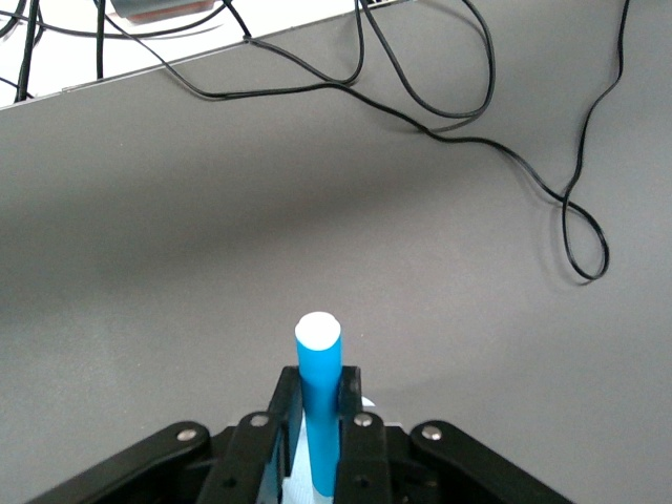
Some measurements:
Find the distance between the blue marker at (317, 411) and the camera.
155mm

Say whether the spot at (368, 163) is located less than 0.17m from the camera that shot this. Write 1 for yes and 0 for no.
0

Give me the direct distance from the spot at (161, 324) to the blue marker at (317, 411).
220mm

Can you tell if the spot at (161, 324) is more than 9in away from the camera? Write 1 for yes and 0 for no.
1

